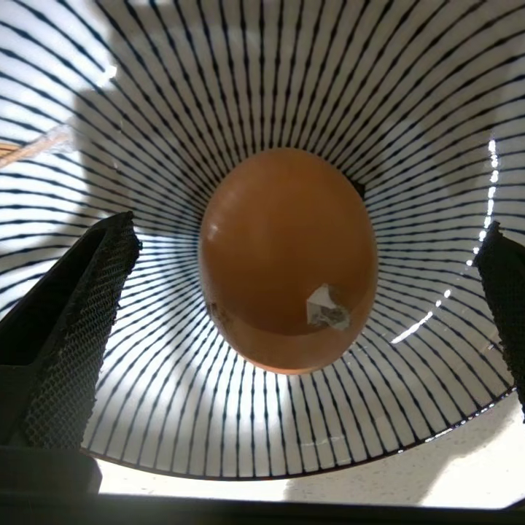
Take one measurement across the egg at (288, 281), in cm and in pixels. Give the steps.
Actual span ≈ 5.3 cm
Edge pixels: (288, 148), (288, 374)
Span in pixels = 374 − 148 = 226 px
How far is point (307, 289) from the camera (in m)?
0.099
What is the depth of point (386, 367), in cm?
17.2
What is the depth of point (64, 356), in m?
0.082
